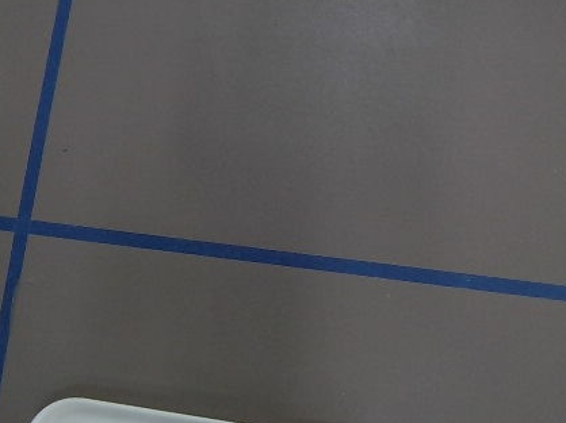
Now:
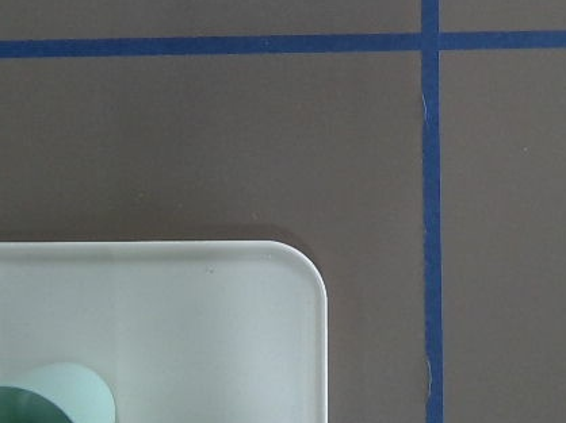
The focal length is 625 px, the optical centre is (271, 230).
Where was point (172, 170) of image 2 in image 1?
[372, 378]
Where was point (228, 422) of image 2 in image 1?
out of view
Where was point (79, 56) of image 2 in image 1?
[307, 269]
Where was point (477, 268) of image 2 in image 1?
out of view
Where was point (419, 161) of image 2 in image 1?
out of view
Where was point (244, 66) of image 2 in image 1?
[445, 298]
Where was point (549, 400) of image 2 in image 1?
out of view
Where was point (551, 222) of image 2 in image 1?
out of view
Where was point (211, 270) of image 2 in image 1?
out of view
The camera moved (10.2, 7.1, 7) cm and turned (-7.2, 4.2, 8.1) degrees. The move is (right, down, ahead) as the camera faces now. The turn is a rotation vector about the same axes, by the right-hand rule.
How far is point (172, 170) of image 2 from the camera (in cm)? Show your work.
Same point in image 1: (372, 378)
Lens distortion: small
Corrected for the turn = (372, 378) rotated by (7.2, -4.2, -8.1) degrees = (338, 284)
Disparity in x = 338 − 172 = 166 px
Pixels from centre = 338 − 271 = 67 px
Depth = (focal length × move right − pixels from centre × move ahead) ÷ disparity = (625 × 10.2 − 67 × 7) ÷ 166 = (6375 − 469) ÷ 166 = 5906 ÷ 166 = 35.6 cm
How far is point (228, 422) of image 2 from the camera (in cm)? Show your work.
Same point in image 1: out of view, so can't triangulate
Depth ≈ 35.6 cm
